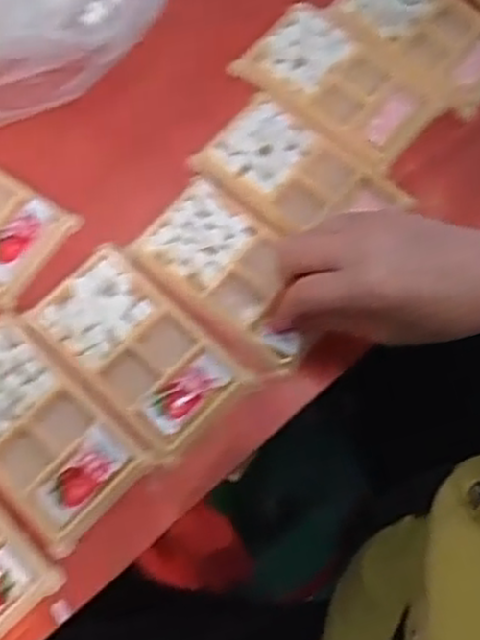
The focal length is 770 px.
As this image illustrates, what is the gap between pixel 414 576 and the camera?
18.55 inches

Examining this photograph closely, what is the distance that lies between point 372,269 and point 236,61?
22.9 cm

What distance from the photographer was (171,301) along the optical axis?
49.0 cm

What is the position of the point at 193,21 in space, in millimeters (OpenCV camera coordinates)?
(-34, -215, 562)

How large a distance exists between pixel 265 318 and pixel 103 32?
0.761ft

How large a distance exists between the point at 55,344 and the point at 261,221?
6.33 inches

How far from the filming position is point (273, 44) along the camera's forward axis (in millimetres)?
570

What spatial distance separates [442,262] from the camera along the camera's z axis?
433mm

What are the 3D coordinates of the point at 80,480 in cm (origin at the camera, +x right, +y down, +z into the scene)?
(-9.5, 9.5, 44.7)

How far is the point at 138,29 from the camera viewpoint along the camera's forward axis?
21.69 inches

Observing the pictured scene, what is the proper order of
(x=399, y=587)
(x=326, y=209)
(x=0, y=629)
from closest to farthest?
(x=0, y=629) < (x=399, y=587) < (x=326, y=209)

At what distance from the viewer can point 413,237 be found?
438mm

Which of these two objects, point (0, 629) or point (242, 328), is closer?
point (0, 629)

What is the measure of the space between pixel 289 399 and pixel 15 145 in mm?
258

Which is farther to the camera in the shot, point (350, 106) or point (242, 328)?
point (350, 106)

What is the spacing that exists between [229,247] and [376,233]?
0.112 metres

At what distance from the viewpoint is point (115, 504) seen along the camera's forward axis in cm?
45.1

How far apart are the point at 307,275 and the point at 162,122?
7.51 inches

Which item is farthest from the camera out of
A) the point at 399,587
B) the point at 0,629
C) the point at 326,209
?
the point at 326,209

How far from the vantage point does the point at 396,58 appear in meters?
0.576

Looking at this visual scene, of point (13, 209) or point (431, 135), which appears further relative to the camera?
point (431, 135)

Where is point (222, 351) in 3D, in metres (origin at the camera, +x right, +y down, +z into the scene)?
(-0.011, 0.020, 0.487)

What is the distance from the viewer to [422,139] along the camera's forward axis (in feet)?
1.833
